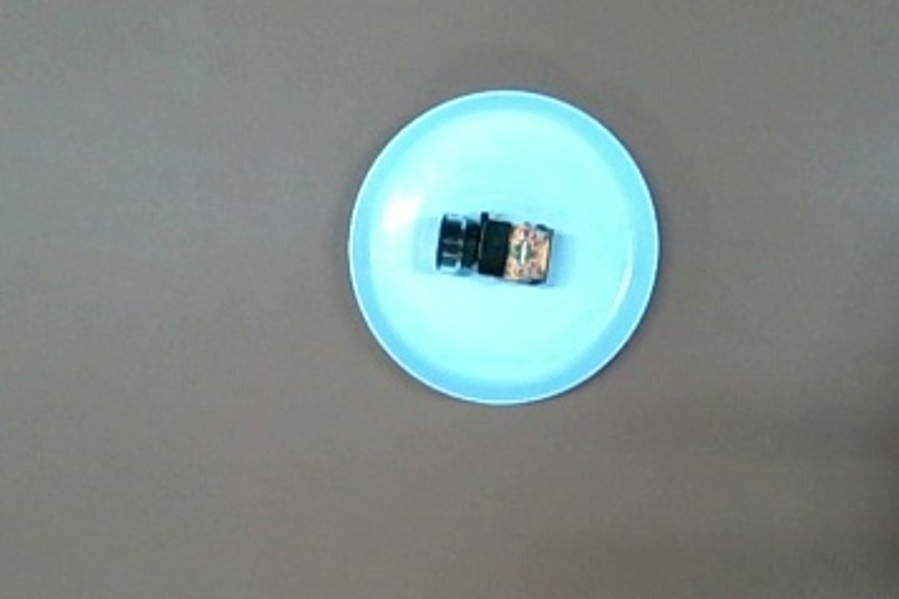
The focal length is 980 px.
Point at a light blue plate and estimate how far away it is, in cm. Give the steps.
Location: (517, 154)
Edges: (504, 91), (504, 403)
Size in the image = 403 - 91 = 312 px
Physical size: about 18.6 cm
Depth = focal length * physical size / size in the image = 980 * 18.6 / 312 = 58.4 cm
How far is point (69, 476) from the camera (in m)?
0.639
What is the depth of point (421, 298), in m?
0.605
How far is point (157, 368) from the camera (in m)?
0.625
